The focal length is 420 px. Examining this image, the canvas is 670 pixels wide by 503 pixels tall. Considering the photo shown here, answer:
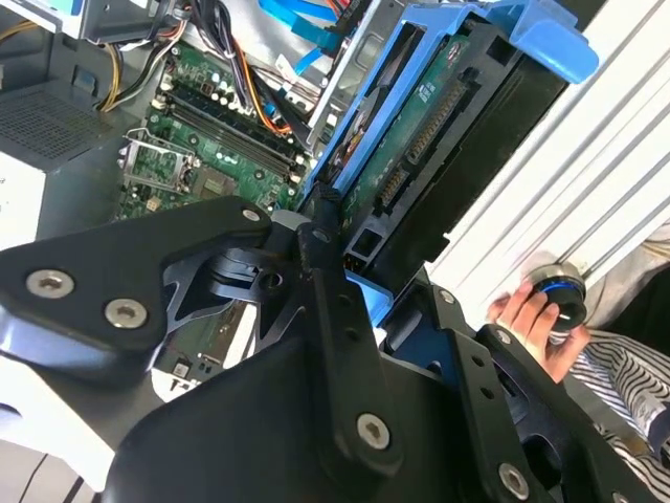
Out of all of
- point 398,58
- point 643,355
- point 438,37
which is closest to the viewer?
point 438,37

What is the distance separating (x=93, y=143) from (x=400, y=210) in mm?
343

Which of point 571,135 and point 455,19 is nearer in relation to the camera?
point 455,19

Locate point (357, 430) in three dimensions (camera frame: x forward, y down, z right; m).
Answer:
(0.064, 0.028, 0.004)

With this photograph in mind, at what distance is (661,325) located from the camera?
0.677 meters

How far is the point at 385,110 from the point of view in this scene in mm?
142

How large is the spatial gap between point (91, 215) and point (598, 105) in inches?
20.39

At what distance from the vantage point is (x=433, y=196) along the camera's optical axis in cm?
11.7

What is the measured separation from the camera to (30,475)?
149.8 cm

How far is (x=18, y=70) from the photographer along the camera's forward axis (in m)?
0.369

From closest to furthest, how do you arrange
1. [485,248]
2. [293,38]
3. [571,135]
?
1. [293,38]
2. [571,135]
3. [485,248]

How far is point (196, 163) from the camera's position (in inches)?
17.37

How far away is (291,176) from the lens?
42.2cm

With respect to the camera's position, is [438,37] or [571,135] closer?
[438,37]

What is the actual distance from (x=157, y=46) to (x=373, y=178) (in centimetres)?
34.3

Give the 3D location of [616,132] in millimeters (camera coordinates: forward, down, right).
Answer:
(407, -115, 280)

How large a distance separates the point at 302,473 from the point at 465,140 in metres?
0.087

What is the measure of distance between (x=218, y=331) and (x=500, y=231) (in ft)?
1.124

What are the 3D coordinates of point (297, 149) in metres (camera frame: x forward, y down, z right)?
(0.419, -0.100, -0.036)

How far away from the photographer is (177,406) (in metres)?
0.063

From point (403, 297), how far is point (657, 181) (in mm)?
438

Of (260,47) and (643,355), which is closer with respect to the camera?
(260,47)

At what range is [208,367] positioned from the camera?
1.404 feet
